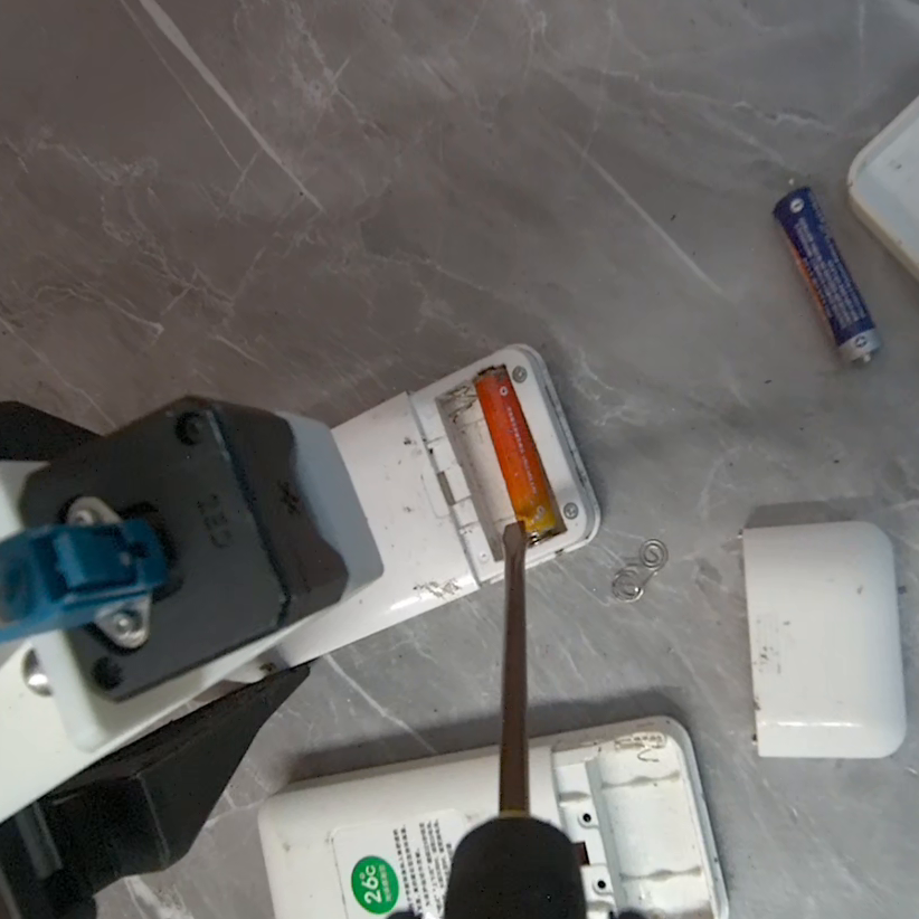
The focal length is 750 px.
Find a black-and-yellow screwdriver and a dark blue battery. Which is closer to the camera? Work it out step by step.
Black-and-yellow screwdriver: at (513, 683), depth ~ 14.0 cm
Dark blue battery: at (826, 269), depth ~ 18.4 cm
Comparison: 14.0 < 18.4
Answer: black-and-yellow screwdriver
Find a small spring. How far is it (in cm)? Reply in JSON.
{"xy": [636, 566], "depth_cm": 20.6}
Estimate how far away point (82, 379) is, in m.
0.27
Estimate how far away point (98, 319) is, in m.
0.27
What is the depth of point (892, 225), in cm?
18.6
